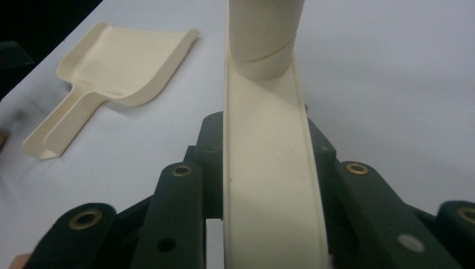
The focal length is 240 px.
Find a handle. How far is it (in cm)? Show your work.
Pixel: (46, 142)
Edge pixels: (34, 156), (94, 92)
Size in pixels = sqrt((94 - 34)**2 + (156 - 92)**2) = 88 px
Actual size ~ 8.5 cm
Distance from the camera = focal length * actual size / size in pixels = 240 * 8.5 / 88 = 23.2 cm
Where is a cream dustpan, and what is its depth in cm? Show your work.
Pixel: (119, 65)
Edge pixels: (30, 155), (154, 31)
Size in pixels = sqrt((154 - 30)**2 + (155 - 31)**2) = 175 px
Actual size ~ 18.5 cm
Distance from the camera = focal length * actual size / size in pixels = 240 * 18.5 / 175 = 25.4 cm
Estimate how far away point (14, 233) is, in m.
0.21
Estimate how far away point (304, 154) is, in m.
0.08
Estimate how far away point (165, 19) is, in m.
0.30
